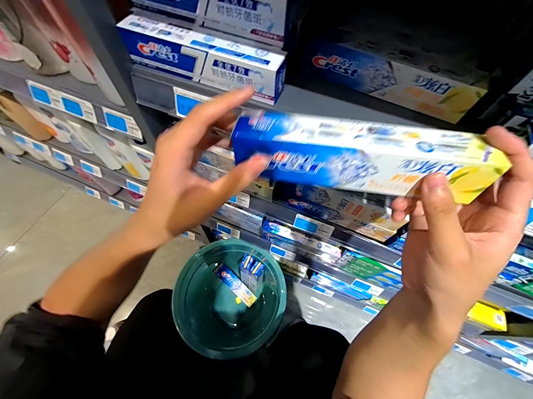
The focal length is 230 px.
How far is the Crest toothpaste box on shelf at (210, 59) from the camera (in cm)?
29.7
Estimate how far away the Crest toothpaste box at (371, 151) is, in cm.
20.8
